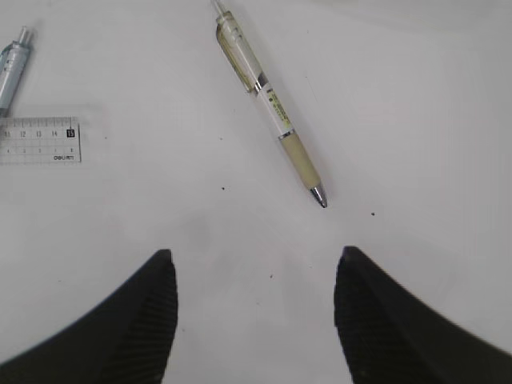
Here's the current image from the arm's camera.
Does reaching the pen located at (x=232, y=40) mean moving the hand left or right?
left
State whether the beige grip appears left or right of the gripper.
right
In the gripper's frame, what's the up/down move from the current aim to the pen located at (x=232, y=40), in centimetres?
up by 5.0 centimeters
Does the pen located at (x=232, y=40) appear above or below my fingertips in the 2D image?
above
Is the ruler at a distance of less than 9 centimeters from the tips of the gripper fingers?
no
